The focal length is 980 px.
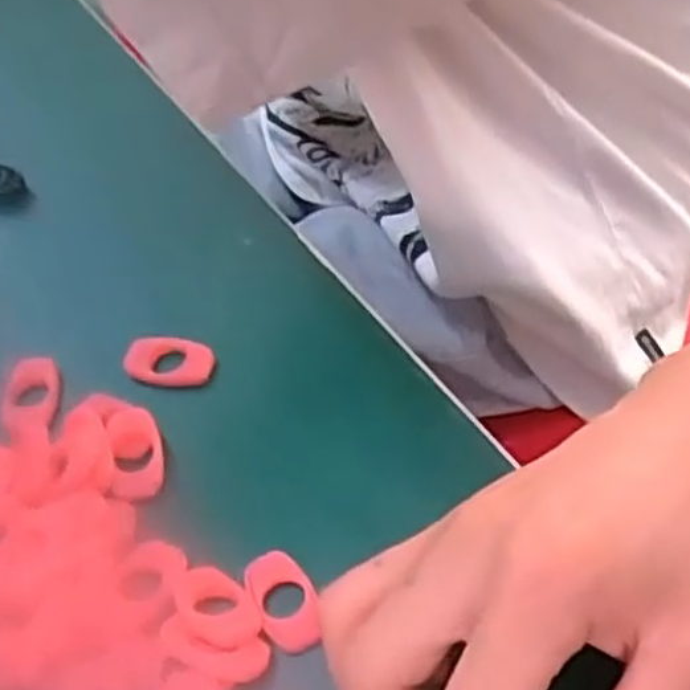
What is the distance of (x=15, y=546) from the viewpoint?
1.027 ft

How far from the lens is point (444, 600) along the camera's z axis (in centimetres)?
23.7

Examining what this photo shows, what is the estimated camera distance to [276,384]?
0.360 m

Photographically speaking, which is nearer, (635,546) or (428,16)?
(635,546)

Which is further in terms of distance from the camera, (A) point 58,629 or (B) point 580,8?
(B) point 580,8

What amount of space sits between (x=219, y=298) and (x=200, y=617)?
0.503 feet

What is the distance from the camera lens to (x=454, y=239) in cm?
43.0

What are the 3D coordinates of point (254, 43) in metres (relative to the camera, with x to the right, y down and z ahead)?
(-0.026, -0.089, 0.297)

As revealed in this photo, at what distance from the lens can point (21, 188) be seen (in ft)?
1.452

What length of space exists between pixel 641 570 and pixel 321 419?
154mm

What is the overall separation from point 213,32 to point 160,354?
127mm

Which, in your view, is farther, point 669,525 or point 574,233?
point 574,233

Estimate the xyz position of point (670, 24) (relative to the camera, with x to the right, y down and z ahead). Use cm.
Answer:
(15.5, -15.2, 46.8)

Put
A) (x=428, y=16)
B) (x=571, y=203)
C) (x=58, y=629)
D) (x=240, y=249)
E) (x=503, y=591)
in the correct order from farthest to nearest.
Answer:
(x=571, y=203) → (x=240, y=249) → (x=428, y=16) → (x=58, y=629) → (x=503, y=591)

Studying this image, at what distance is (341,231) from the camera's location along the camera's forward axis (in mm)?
513

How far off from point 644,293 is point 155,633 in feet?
1.056

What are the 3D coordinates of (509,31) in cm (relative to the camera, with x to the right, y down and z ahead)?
(6.9, -13.1, 41.6)

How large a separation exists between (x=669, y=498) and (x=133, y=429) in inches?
7.38

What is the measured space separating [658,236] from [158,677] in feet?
1.156

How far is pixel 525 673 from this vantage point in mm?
216

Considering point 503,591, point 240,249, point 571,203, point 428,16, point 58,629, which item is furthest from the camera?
point 571,203

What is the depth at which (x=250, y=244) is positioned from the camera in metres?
0.405

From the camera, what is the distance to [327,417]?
1.156 ft
